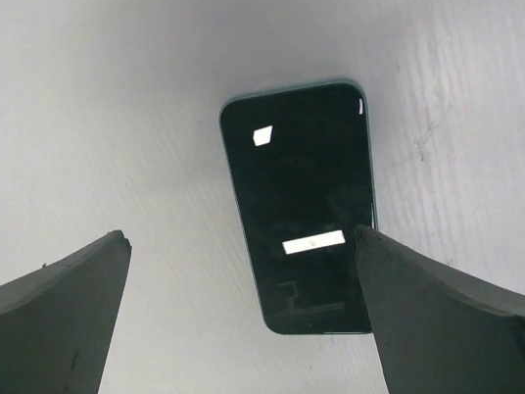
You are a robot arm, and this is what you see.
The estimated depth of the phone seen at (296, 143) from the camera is 18.8 centimetres.
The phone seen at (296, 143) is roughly 7.1 centimetres across.
